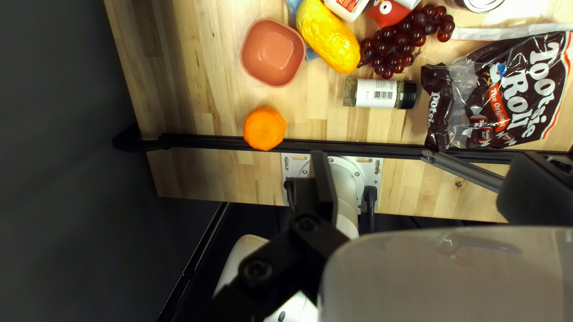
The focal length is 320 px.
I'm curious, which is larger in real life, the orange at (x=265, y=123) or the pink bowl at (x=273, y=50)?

The pink bowl

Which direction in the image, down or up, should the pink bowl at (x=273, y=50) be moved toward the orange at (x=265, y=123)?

Down

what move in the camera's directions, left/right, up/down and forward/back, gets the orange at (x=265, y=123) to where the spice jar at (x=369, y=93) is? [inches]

Right: 6.2 in, up: 1.6 in, back: 1.6 in

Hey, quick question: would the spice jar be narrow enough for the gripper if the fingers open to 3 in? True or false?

True

